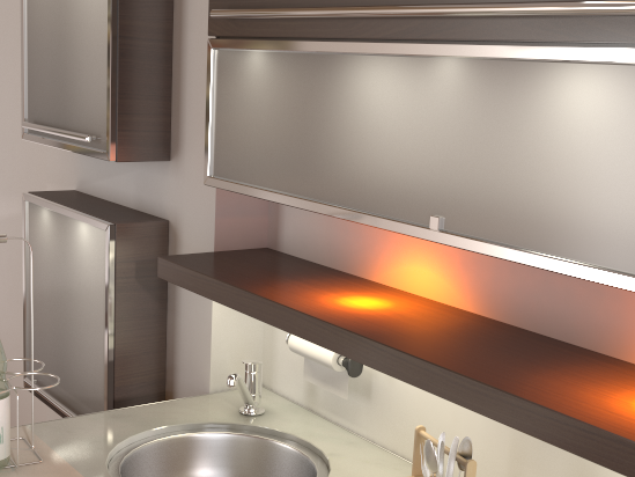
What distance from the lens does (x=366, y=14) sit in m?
1.61

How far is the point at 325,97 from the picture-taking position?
1776mm

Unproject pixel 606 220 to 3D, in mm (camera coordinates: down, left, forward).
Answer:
(-22, -366, 1316)

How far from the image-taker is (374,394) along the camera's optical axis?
7.25 ft

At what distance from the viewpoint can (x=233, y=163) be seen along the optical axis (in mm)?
2033

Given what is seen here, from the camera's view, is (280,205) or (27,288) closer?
(280,205)

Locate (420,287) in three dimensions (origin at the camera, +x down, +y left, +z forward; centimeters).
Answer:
(10, -21, 207)

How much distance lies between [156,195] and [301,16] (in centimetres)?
100

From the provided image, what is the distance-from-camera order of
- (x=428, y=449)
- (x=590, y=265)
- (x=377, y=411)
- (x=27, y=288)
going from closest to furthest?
(x=590, y=265)
(x=428, y=449)
(x=377, y=411)
(x=27, y=288)

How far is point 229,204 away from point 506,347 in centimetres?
92

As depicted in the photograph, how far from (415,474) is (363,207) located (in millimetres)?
512

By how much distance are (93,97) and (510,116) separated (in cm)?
139

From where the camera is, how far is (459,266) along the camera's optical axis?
1.97 m

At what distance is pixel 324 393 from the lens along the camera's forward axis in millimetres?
2356

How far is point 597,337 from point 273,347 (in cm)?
99

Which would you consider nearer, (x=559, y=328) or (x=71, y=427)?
(x=559, y=328)

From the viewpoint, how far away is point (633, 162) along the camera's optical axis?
1279mm

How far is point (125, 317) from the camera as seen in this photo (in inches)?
101

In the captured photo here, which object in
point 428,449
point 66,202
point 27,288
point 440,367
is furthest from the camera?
point 27,288

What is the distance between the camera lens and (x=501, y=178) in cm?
146

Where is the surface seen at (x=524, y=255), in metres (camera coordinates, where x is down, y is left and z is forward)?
(0.02, -0.28, 1.42)

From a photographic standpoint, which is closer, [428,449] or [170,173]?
[428,449]

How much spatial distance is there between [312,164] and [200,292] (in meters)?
0.50
